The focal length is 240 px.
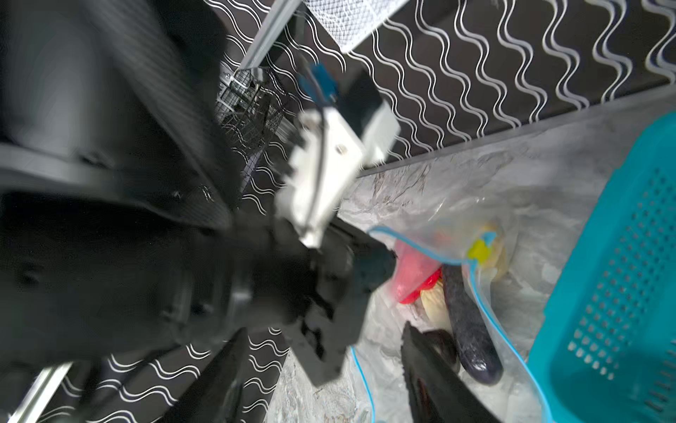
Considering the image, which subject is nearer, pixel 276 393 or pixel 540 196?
pixel 540 196

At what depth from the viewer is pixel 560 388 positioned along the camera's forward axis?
0.179m

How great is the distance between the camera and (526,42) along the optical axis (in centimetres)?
33.1

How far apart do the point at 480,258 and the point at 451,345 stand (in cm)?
11.5

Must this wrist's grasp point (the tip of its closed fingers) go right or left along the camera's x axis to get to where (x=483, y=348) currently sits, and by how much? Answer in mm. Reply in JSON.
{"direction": "right", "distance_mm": 157}

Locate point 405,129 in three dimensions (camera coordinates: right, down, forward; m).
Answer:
(0.181, -0.162, 0.540)

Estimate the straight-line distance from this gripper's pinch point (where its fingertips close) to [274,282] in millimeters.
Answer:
32

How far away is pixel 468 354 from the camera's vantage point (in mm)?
239

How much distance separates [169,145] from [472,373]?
1.002 feet

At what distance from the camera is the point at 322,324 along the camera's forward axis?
4.46 inches

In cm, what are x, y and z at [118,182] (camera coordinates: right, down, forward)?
(-5.8, -0.6, 6.6)

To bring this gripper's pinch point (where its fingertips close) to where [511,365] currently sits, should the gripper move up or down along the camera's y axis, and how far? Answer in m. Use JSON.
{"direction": "down", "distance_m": 0.123}

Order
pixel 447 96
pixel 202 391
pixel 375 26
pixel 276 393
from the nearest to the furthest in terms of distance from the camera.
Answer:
pixel 202 391 < pixel 375 26 < pixel 447 96 < pixel 276 393

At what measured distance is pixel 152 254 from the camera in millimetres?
84

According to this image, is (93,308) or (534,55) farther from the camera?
(534,55)

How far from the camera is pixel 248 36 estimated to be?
0.487 metres

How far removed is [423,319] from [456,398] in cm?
35.3

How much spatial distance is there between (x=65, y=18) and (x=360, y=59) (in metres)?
0.467

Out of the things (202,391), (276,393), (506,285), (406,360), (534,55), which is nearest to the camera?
(202,391)

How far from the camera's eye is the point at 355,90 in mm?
125

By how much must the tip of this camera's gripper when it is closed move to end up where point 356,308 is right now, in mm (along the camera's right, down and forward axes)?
(15, -5, 15)

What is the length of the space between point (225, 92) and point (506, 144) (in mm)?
588

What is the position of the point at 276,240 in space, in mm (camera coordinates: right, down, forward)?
(-25, 17, 119)

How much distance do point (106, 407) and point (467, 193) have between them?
72.2 centimetres

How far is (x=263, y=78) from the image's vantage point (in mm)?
453

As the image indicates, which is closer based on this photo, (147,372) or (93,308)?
(93,308)

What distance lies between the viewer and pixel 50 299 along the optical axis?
0.066 m
